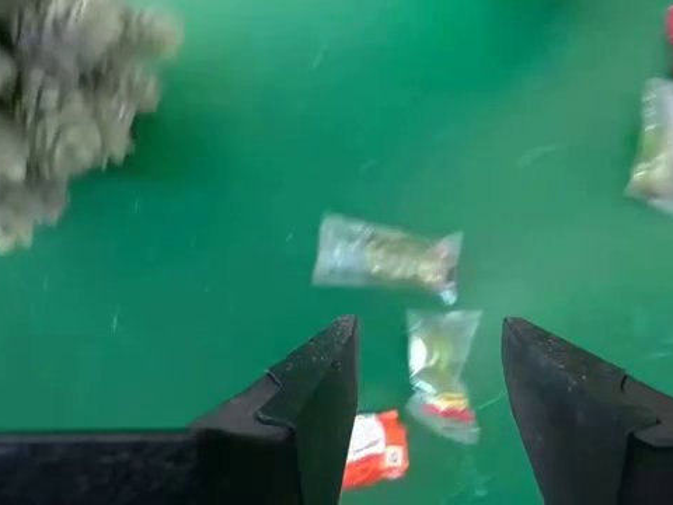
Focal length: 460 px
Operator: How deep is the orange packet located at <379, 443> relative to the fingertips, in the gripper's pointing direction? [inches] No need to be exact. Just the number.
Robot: 3
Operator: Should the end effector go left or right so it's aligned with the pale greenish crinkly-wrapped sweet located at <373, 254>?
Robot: left
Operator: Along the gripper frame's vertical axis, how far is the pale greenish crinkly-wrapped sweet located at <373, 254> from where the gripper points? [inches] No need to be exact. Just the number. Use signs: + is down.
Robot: 1
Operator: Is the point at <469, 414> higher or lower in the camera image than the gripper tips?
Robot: lower
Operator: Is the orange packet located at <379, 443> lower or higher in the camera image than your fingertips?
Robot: lower
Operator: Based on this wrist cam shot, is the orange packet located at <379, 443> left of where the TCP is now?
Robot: yes
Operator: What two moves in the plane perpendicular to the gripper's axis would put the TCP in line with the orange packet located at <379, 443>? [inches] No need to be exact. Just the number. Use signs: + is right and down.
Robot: [-1, 4]
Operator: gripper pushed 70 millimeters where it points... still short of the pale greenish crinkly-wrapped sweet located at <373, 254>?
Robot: yes
